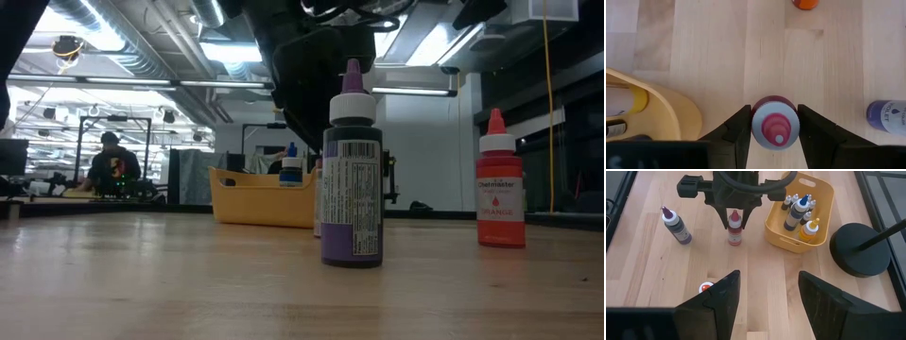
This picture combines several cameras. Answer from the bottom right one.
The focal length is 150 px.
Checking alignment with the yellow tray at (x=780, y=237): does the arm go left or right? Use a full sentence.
Relative to the end effector, the yellow tray at (x=780, y=237) falls on the right.
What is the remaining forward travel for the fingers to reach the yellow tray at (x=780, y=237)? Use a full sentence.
The along-axis distance from the fingertips to the yellow tray at (x=780, y=237) works out to 9.4 inches.
